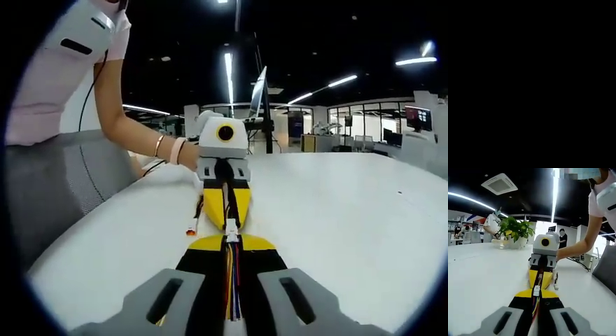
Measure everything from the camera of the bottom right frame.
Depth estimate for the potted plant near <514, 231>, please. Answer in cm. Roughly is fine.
62 centimetres

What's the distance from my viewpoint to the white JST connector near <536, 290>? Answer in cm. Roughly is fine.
12 centimetres

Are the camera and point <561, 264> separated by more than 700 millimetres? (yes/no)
no

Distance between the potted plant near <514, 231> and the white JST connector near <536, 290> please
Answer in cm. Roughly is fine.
58 centimetres

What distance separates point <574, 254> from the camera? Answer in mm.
309 millimetres

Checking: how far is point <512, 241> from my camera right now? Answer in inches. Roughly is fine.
26 inches

